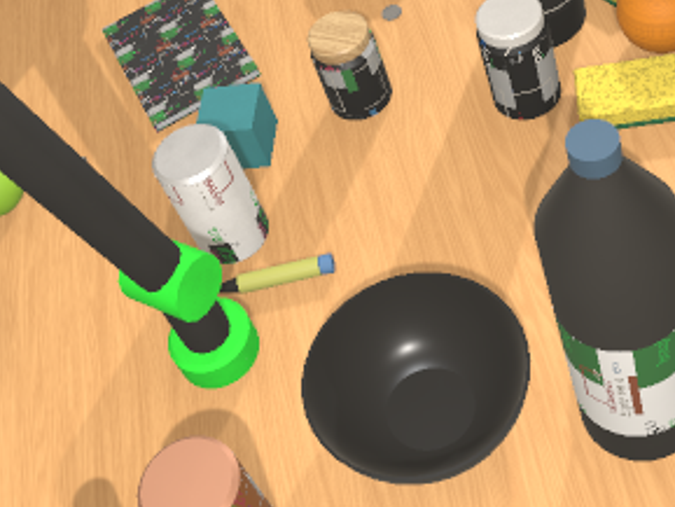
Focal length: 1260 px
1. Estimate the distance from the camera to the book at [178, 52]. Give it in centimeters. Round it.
127
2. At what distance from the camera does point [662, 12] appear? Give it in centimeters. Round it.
106
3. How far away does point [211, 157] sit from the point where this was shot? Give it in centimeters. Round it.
102
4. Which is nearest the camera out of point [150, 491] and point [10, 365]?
point [150, 491]
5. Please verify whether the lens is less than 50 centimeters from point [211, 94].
nope
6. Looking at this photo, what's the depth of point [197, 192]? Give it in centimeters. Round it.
103
